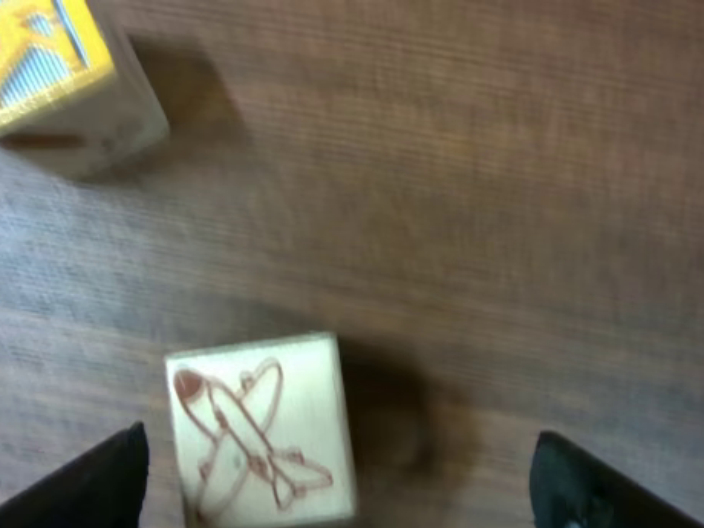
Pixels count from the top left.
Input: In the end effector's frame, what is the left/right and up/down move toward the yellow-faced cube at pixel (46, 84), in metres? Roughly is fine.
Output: left by 0.05 metres; up by 0.07 metres
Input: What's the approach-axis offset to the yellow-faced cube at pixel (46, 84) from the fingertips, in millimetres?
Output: about 25 millimetres
